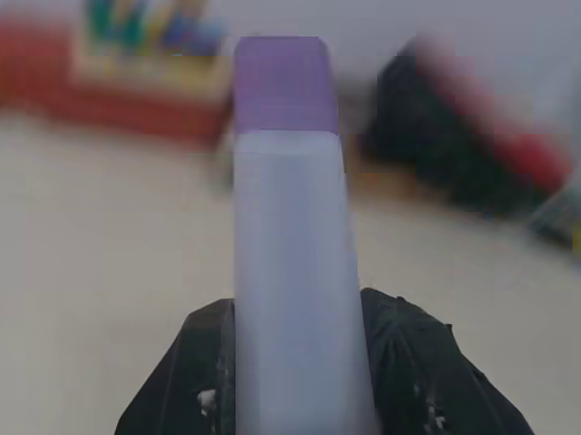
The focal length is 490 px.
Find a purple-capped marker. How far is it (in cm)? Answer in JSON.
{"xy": [291, 284], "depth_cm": 9.1}
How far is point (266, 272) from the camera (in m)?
0.092
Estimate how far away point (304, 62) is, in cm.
11.6
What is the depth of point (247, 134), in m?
0.108
